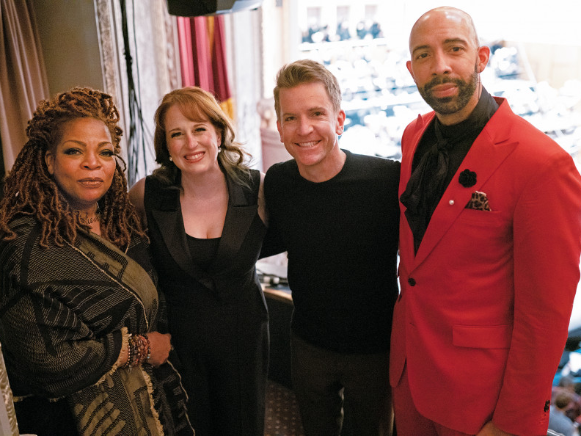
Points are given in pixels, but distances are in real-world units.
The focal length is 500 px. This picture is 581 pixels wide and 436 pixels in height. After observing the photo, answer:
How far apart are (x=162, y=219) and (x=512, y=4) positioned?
2943mm

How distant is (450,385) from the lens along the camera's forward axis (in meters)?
1.32

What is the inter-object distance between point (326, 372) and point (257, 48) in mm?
4383

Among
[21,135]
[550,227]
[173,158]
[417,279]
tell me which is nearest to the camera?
[550,227]

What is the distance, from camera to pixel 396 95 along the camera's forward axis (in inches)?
167

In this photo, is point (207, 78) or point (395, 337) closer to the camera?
point (395, 337)

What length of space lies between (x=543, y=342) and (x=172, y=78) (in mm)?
3328

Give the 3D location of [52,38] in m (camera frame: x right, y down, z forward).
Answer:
(-1.09, -0.82, 2.27)

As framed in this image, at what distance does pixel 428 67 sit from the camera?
1.25 meters

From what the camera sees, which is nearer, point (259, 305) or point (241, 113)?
point (259, 305)

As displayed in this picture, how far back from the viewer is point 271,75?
18.3 feet

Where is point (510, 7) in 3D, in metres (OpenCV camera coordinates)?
(1.47, -1.41, 3.41)

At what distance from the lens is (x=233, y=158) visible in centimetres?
186

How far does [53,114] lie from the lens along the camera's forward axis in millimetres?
1385

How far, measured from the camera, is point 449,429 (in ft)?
4.50

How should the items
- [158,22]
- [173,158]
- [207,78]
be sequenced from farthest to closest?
[207,78]
[158,22]
[173,158]

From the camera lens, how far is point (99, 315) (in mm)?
1396

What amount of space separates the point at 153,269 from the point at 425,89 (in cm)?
97

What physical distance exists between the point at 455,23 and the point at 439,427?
3.50 feet

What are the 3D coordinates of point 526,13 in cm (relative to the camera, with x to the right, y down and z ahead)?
(158, -137, 340)

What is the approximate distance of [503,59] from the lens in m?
3.60

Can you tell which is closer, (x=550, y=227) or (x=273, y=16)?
(x=550, y=227)

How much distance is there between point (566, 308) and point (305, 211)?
2.57 ft
